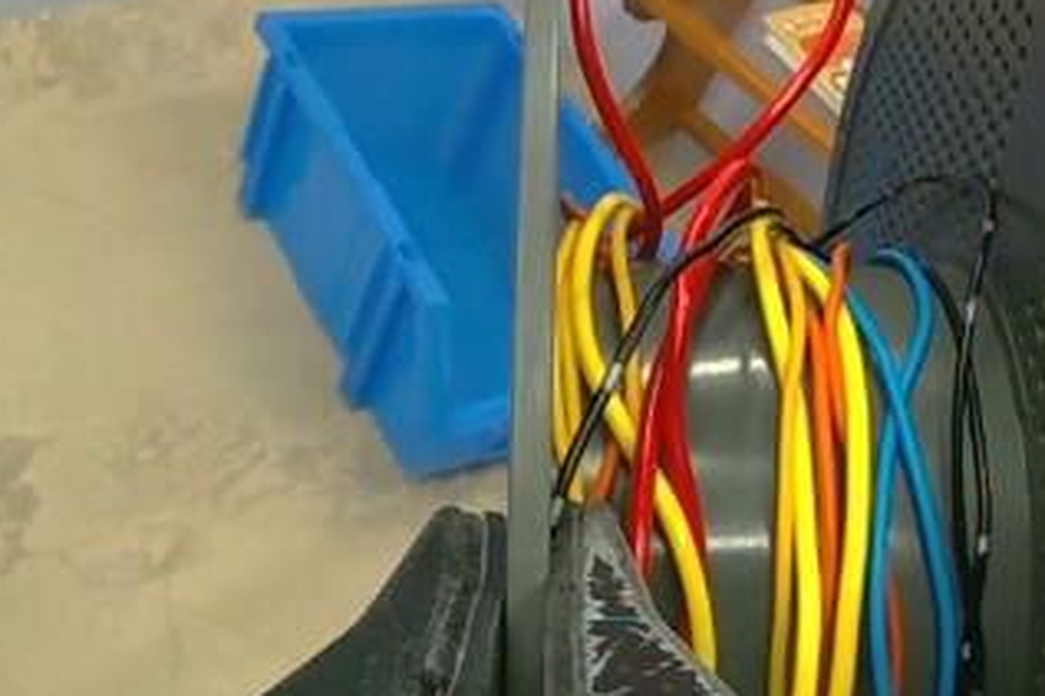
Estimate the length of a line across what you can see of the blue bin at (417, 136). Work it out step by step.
Real span ≈ 22.0 cm
Edge pixels: (372, 412), (384, 7)
Span in the image = √((384 − 372)² + (412 − 7)²) = 405 px
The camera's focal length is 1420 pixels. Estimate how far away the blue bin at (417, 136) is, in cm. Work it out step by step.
Distance = focal length × real span ÷ span in the image = 1420 × 22.0 ÷ 405 = 77.1 cm
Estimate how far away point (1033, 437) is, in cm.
16.8
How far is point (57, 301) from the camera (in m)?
0.698
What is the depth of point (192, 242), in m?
0.755
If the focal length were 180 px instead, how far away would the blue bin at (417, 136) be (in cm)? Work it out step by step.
Distance = focal length × real span ÷ span in the image = 180 × 22.0 ÷ 405 = 9.8 cm
